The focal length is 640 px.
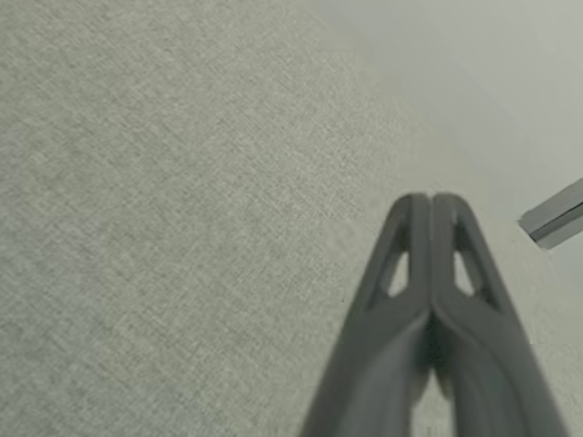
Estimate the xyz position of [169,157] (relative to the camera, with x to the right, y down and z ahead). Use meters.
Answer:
(-0.044, -0.024, 0.254)

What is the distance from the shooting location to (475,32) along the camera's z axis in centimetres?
68.6

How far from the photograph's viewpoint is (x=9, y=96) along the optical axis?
0.227m

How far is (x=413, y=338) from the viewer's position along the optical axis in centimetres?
7.8

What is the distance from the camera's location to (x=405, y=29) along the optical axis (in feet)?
2.352

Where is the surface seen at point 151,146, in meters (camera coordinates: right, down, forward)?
(-0.050, -0.028, 0.252)

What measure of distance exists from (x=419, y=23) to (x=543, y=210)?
0.932 ft

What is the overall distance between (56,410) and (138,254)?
55 millimetres

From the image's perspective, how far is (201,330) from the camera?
0.223 meters

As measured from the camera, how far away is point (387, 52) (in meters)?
0.739

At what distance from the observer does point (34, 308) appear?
19.5cm

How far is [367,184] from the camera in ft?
1.107

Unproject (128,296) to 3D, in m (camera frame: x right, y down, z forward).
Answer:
(-0.048, 0.023, 0.214)

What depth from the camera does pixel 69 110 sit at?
23.8 cm

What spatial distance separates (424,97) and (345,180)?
458mm
